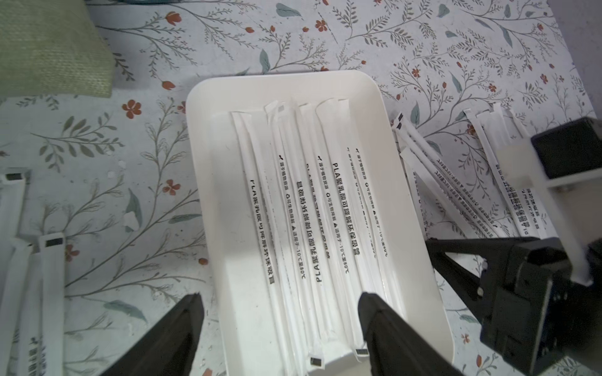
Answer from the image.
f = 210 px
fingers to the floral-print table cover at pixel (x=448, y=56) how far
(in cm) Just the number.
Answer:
39.1
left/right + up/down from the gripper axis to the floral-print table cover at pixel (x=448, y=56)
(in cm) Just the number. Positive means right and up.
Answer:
[23.7, 10.7]
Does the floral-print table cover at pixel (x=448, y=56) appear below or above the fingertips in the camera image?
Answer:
above
